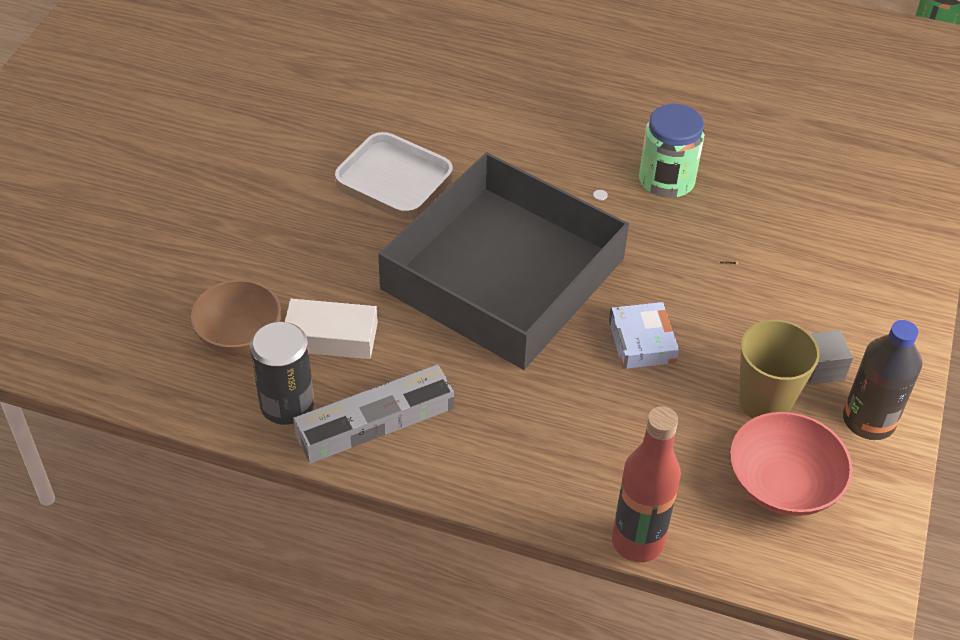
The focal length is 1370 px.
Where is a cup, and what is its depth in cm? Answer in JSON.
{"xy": [778, 359], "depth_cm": 168.2}
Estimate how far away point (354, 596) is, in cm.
245.0
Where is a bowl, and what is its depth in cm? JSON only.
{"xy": [233, 315], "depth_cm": 175.8}
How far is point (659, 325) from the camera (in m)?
1.74
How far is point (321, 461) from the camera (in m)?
1.62
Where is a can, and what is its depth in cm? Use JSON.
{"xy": [282, 372], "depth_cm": 157.5}
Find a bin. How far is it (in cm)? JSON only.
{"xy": [503, 258], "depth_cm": 183.9}
